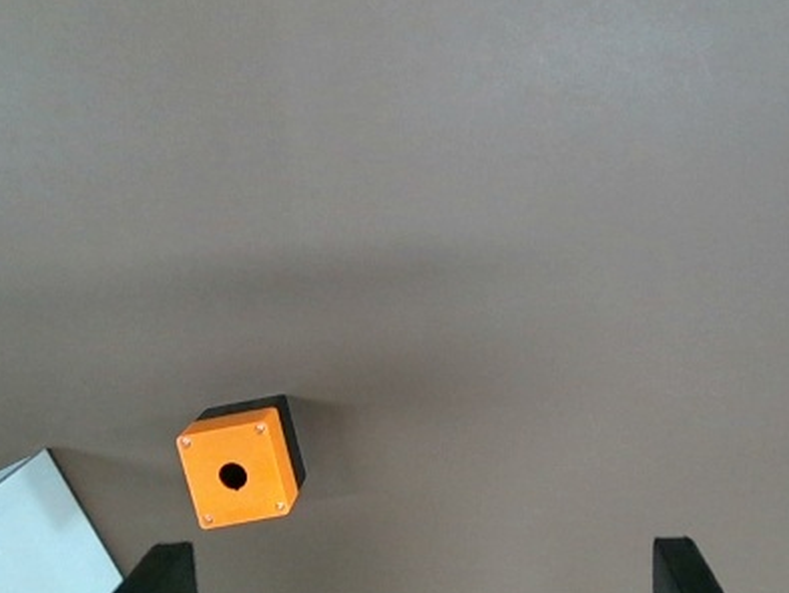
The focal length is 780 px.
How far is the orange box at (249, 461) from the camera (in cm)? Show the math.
True size ~ 8.7 cm
Endpoints: (185, 478), (297, 449)
Apparent size = sqrt((297 - 185)**2 + (478 - 449)**2) = 116 px
Distance = focal length * true size / apparent size = 780 * 8.7 / 116 = 58.5 cm
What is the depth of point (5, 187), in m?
0.620
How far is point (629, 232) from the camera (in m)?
0.621
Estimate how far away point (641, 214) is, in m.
0.618
